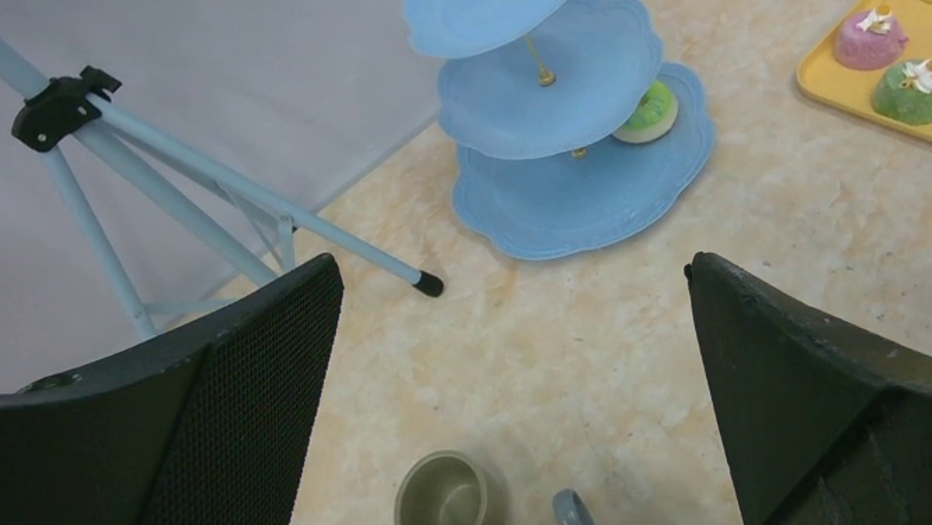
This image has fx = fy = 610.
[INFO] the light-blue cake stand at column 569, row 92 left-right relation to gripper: Right
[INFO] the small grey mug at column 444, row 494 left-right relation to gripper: Left
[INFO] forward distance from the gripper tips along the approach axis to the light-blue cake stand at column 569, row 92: 0.31 m
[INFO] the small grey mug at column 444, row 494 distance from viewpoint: 0.43 m
